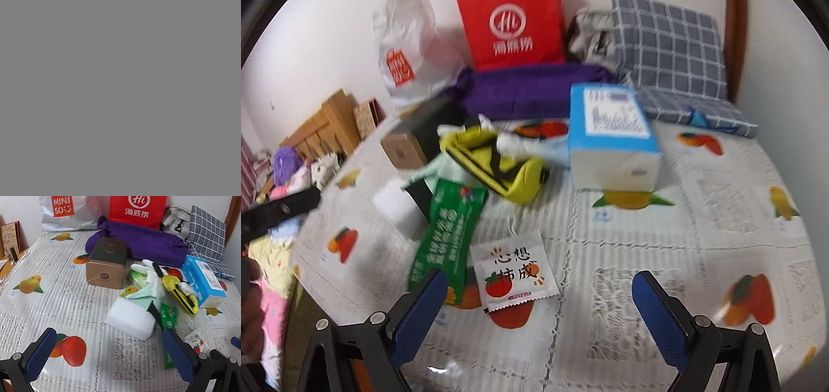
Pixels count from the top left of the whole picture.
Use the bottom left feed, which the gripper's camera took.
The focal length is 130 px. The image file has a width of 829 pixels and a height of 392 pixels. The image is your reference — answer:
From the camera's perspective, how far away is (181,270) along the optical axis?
0.38 metres

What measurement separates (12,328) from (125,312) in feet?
0.74

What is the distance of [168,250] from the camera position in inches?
17.27

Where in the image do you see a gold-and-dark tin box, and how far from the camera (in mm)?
[107, 264], 238 mm

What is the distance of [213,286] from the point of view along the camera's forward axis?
0.27 meters

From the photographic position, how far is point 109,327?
0.734ft

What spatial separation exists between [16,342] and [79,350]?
0.410ft

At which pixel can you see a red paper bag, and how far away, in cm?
(138,196), 38.0 cm

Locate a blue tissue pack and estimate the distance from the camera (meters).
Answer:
(204, 280), 0.275 meters

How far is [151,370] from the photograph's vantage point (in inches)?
7.20

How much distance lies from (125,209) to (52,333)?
509mm

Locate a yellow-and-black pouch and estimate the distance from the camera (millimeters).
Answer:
(181, 294), 245 millimeters

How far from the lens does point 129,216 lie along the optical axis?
1.483 ft

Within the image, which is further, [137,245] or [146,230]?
[146,230]

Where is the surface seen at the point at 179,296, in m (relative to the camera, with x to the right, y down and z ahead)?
(0.116, 0.005, 0.232)

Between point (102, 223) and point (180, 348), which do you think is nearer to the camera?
point (180, 348)

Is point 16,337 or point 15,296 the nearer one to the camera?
point 16,337

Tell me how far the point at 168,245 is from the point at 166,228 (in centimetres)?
12.4

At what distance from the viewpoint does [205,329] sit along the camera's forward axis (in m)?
0.25

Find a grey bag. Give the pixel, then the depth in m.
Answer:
(176, 220), 0.466 m

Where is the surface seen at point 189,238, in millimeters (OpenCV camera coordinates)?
(295, -230, 442)

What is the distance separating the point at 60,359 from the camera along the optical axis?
6.66 inches

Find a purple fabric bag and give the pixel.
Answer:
(139, 246)
